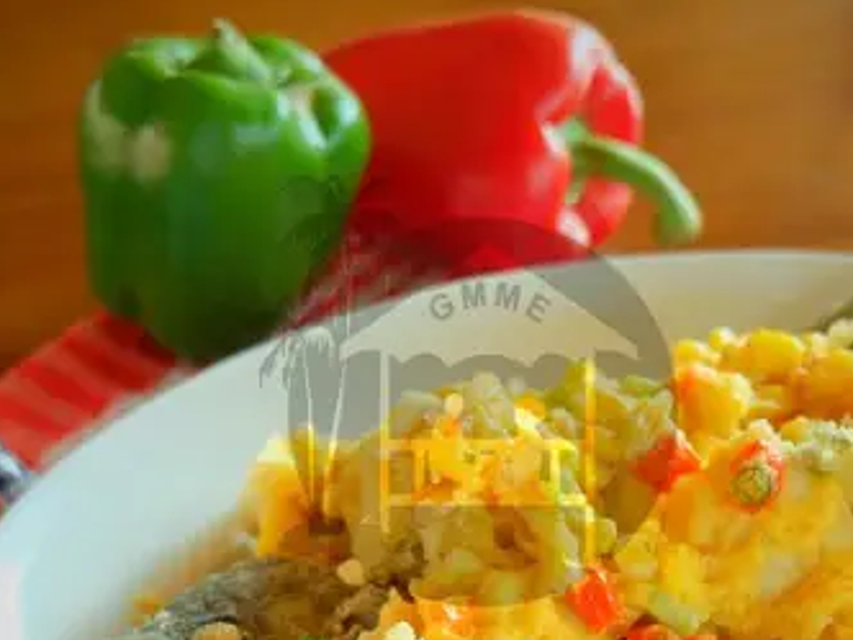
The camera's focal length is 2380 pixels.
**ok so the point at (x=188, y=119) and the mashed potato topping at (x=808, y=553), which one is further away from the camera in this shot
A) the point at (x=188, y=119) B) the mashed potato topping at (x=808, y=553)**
A

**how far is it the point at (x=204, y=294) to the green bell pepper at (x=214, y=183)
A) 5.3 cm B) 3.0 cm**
B

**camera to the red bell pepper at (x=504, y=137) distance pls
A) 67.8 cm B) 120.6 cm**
A

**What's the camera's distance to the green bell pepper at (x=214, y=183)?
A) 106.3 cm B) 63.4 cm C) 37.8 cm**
B

